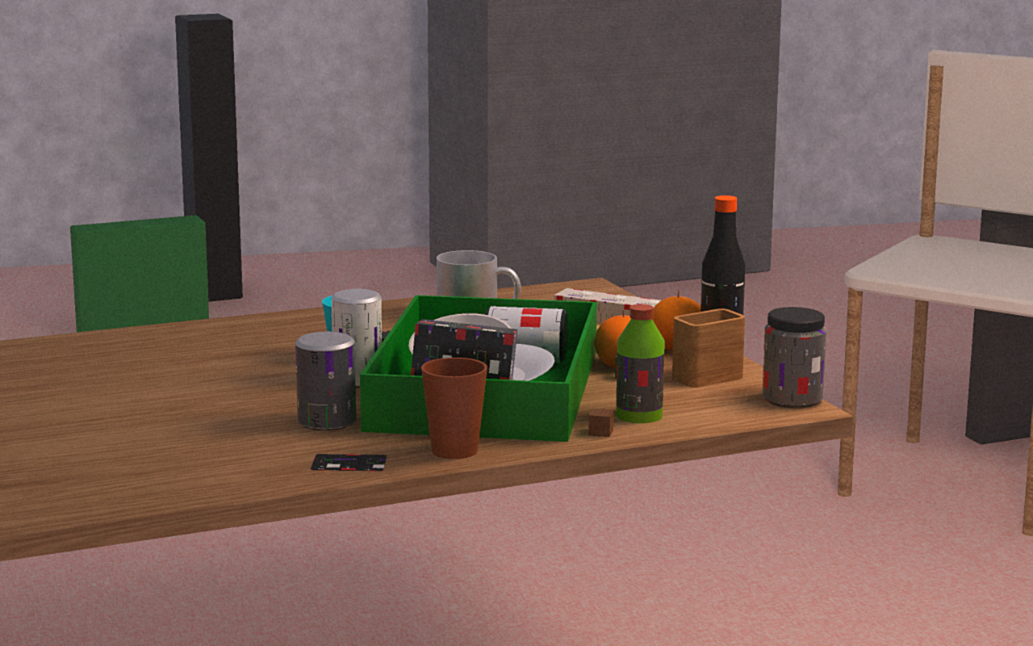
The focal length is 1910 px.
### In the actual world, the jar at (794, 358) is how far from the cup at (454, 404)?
0.47 m.

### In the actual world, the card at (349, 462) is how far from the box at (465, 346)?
0.22 m.

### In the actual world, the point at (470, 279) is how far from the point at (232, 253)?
2.53 m.

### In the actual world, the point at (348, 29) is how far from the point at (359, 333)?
3.24 m.

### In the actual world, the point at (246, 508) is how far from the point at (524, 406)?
0.38 m.

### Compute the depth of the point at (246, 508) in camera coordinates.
2.15 m.

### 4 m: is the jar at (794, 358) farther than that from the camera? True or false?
False.

